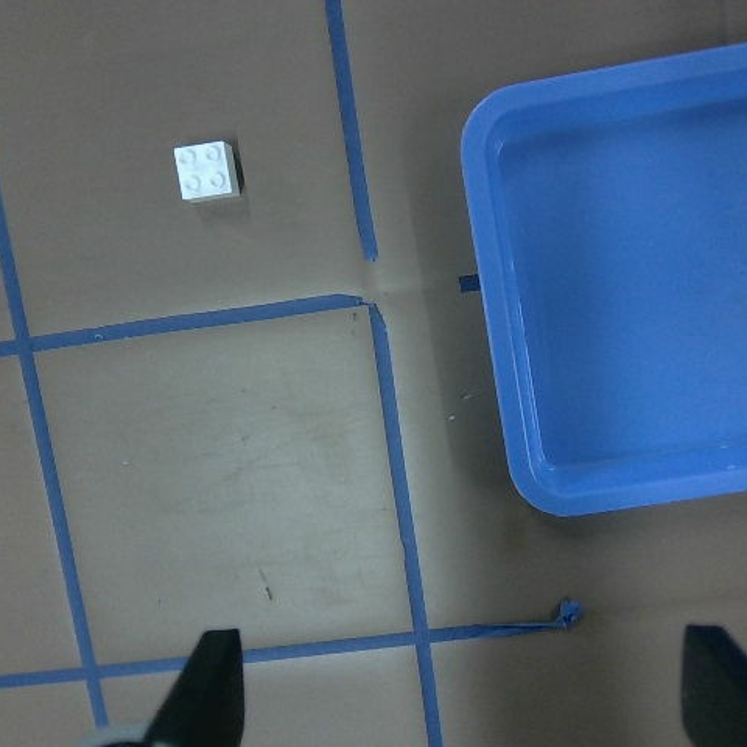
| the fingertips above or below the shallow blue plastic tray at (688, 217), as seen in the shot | below |
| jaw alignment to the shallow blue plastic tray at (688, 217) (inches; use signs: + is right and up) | (6.5, 5.0) |
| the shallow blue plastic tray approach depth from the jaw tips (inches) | 12.2 |
